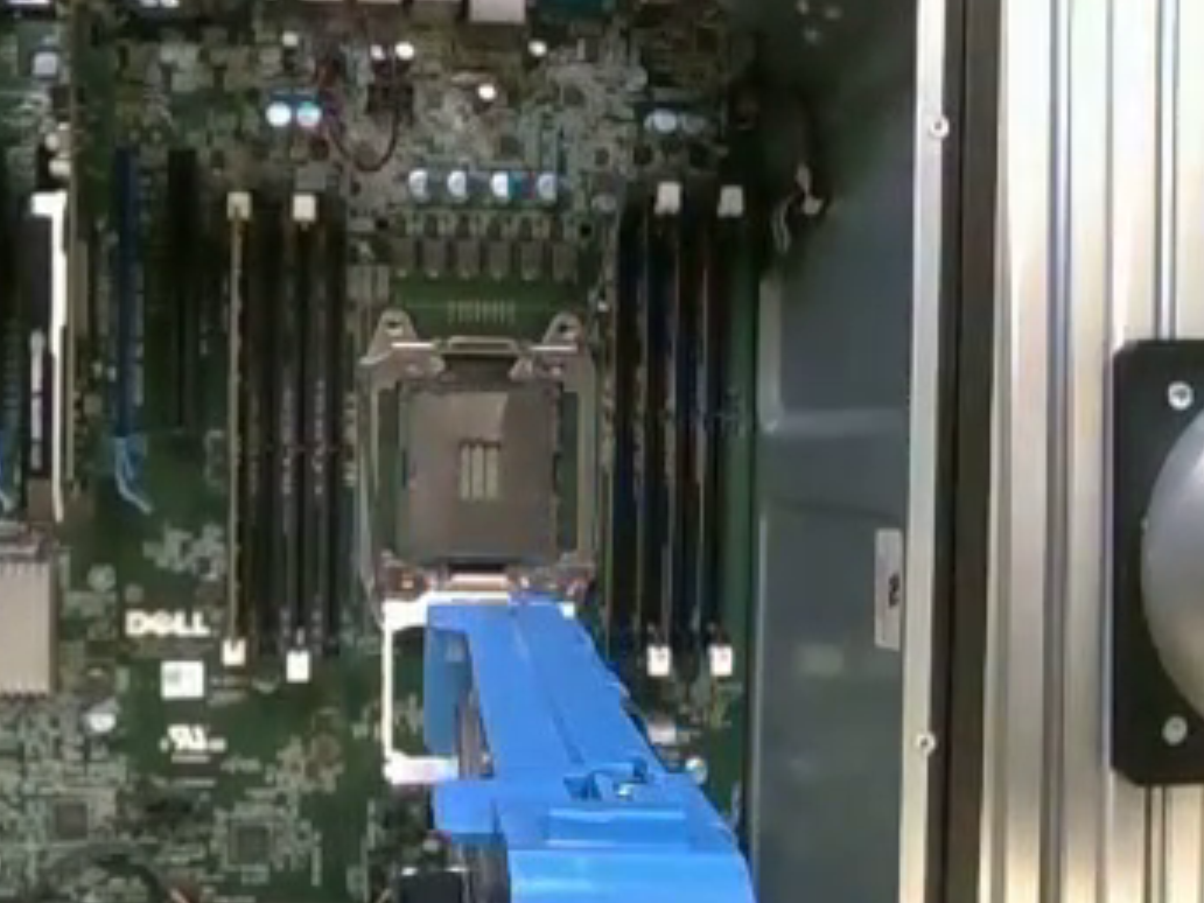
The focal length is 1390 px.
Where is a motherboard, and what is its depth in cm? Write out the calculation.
Location: (246, 421)
Edges: (239, 23), (291, 900)
Size in the image = √((291 − 239)² + (900 − 23)²) = 879 px
Physical size ≈ 28.7 cm
Distance from the camera = focal length × physical size ÷ size in the image = 1390 × 28.7 ÷ 879 = 45.4 cm
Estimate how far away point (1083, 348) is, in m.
0.50
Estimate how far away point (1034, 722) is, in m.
0.50
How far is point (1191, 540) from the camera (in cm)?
47.1
